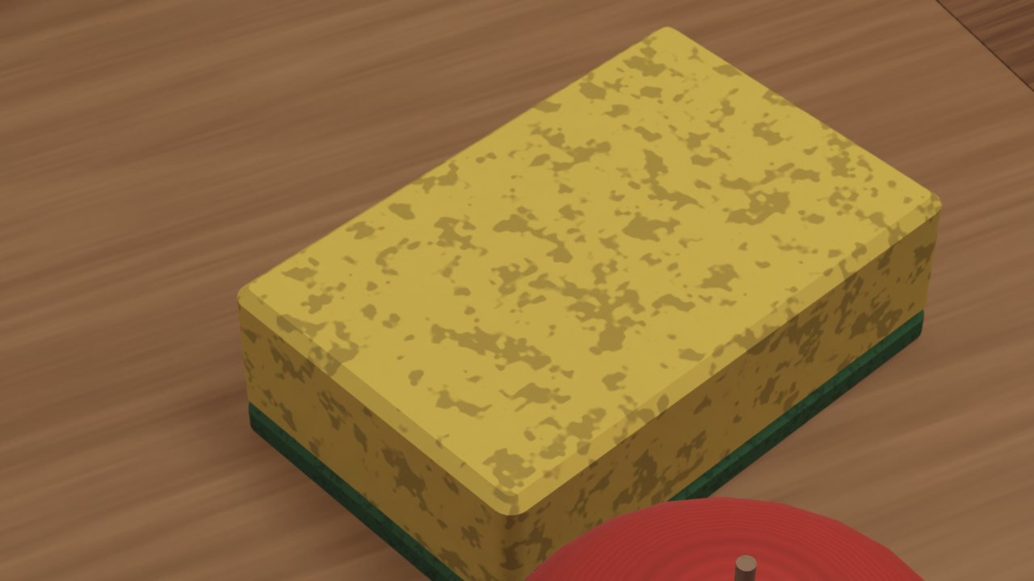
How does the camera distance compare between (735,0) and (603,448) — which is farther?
(735,0)

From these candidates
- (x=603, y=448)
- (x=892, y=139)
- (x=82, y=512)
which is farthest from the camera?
(x=892, y=139)

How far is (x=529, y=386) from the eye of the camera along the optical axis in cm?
39.6

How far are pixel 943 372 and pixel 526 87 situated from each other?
104 mm

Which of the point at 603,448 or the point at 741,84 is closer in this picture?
the point at 603,448

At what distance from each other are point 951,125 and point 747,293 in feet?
0.316

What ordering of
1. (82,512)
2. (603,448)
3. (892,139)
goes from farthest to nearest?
1. (892,139)
2. (82,512)
3. (603,448)

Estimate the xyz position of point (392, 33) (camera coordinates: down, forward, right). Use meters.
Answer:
(-0.050, 0.509, -0.024)

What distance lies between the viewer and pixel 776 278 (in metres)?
0.413

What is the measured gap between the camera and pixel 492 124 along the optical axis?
48.9 centimetres

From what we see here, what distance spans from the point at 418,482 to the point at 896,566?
8.7cm

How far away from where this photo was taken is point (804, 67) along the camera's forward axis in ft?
1.646

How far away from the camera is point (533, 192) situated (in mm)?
428

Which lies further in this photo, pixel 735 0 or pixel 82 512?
pixel 735 0

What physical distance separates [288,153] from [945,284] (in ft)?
0.405

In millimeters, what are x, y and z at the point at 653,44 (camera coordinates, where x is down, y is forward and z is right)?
(-43, 455, 24)

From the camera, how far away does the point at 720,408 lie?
0.408 metres

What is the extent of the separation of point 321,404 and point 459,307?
1.04 inches

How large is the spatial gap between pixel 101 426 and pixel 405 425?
0.223 ft

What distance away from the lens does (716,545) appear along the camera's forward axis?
1.079ft

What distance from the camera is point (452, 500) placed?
390 mm

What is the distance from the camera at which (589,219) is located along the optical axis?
423mm

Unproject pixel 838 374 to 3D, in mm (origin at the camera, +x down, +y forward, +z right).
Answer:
(14, 435, 54)
